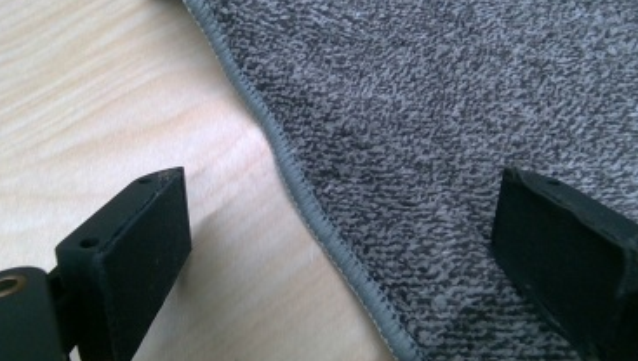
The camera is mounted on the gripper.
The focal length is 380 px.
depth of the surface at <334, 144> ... 9.7 centimeters
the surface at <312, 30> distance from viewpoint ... 11.3 centimeters
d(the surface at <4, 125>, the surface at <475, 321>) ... 14.5 centimeters
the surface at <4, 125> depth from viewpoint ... 11.4 centimeters
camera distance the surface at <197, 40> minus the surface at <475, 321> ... 4.7 centimeters
